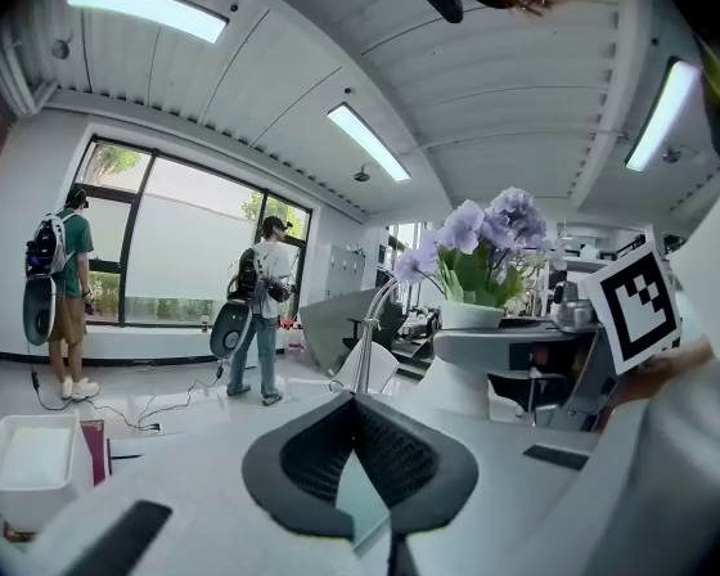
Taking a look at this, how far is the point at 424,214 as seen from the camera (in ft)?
10.80

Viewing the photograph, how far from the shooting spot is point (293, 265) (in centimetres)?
334.7

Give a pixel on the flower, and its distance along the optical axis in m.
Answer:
(485, 248), 0.149 m

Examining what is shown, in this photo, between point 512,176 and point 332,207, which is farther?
point 332,207

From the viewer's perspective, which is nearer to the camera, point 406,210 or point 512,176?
point 512,176

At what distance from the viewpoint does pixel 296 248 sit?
333.9 cm

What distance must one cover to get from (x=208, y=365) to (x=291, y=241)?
2294mm

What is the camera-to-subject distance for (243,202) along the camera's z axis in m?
2.49

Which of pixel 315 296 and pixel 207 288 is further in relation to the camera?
pixel 315 296

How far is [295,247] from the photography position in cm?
331.2

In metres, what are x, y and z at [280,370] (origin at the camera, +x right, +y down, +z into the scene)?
(-1.002, 1.052, 2.224)

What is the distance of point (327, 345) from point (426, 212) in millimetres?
2770

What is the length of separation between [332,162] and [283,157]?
69.5 centimetres

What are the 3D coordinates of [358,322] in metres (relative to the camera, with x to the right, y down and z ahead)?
(-0.027, 0.508, 2.856)

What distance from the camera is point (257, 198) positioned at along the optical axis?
2.66 metres

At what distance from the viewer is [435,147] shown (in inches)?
74.91

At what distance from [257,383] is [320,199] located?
2.98 meters

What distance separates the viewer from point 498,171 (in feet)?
6.55
